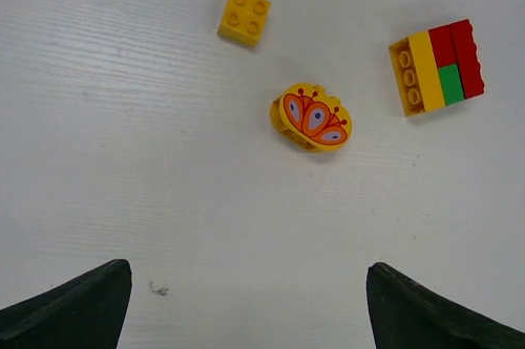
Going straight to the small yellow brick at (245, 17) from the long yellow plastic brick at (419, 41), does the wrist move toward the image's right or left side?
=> left
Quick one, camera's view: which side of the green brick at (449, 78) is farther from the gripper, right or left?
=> right
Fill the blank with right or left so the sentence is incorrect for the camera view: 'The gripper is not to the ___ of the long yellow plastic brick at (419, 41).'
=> left
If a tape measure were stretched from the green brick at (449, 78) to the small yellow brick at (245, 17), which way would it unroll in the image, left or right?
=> left
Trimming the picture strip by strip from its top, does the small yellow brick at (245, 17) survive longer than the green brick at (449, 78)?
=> no
